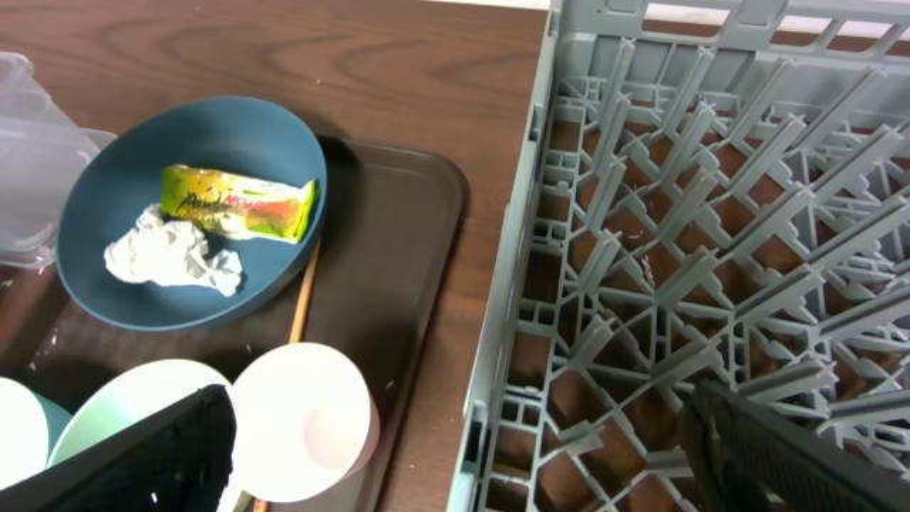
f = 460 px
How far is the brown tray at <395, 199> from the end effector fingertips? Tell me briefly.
Something like 31cm.

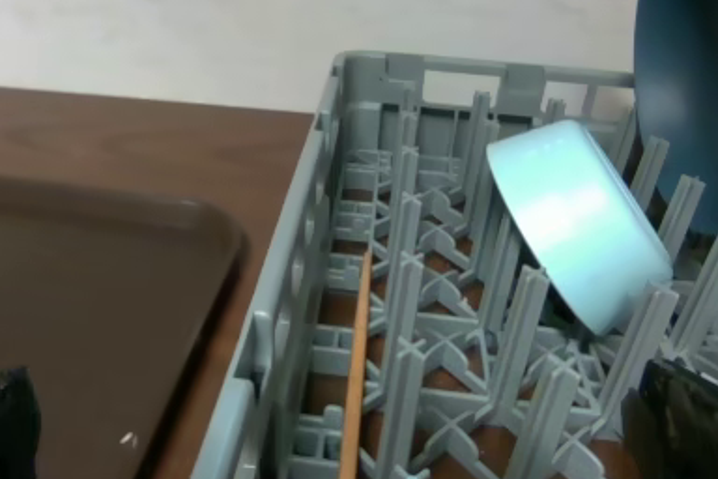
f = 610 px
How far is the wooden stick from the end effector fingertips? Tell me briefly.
Something like 19cm.

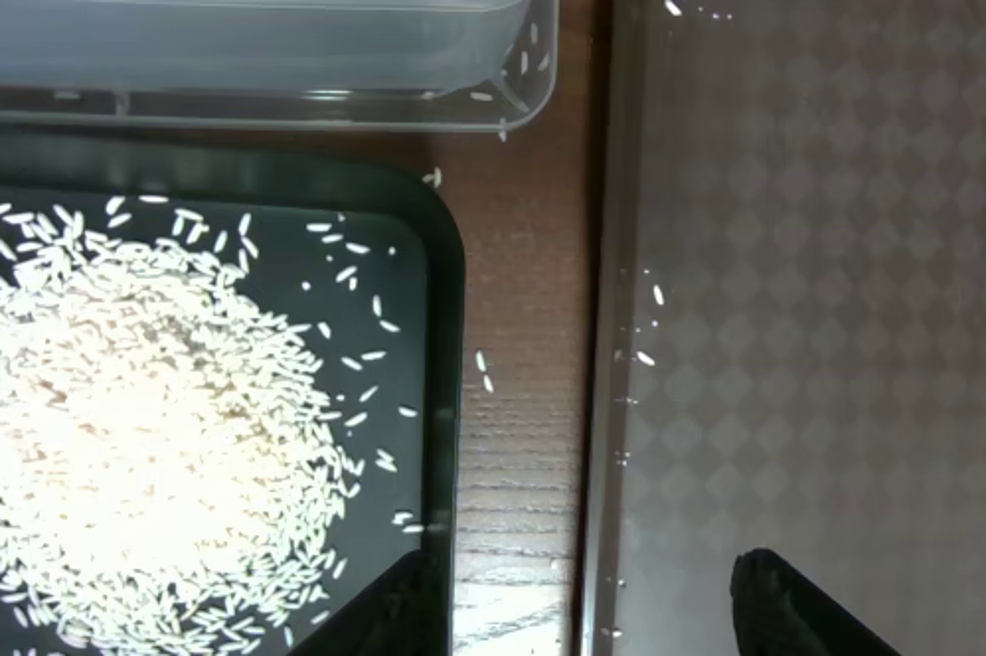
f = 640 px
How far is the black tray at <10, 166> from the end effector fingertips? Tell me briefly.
Something like 19cm.

